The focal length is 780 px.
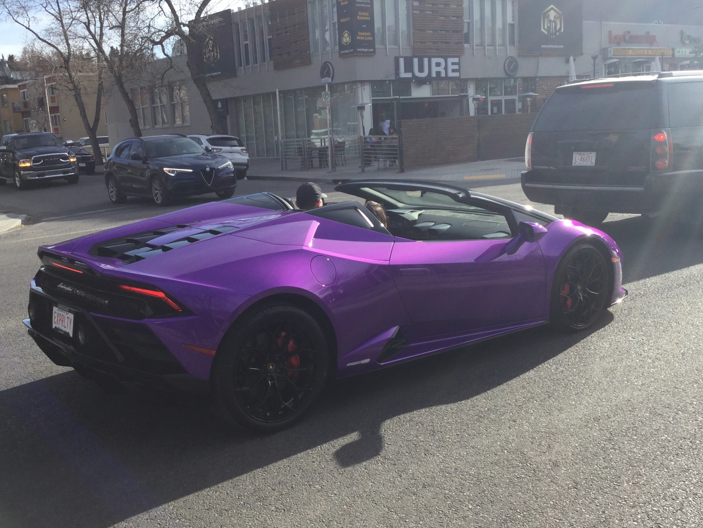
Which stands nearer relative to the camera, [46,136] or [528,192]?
[528,192]

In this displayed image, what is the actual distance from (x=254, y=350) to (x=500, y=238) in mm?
2083

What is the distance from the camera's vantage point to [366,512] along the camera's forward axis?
132 inches

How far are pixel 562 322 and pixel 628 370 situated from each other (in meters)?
0.73

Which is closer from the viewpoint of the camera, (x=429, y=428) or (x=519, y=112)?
(x=429, y=428)

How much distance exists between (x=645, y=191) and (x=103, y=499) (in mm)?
7006

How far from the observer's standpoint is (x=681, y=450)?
3.84 m

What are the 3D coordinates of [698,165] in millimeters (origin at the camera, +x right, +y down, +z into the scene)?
(3966, -1124, 8979)

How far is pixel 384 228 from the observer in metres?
4.85

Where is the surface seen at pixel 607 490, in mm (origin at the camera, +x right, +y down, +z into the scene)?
(1136, 1002, 3467)

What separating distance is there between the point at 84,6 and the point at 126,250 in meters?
41.0

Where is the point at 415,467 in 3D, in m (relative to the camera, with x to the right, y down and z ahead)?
(0.31, 0.98, 3.77)

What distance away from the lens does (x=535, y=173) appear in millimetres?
9783

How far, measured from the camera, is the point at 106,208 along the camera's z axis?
19823 millimetres

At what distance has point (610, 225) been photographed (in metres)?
10.7

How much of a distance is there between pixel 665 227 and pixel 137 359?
830 centimetres

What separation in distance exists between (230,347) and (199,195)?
651 inches

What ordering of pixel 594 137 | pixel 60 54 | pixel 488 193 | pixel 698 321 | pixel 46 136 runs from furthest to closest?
pixel 60 54
pixel 46 136
pixel 488 193
pixel 594 137
pixel 698 321

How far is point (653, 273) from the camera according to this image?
7685 mm

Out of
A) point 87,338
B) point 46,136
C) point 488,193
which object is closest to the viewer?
point 87,338

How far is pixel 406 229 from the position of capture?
544 cm

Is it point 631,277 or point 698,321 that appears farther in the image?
point 631,277

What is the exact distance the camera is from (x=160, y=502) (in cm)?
351
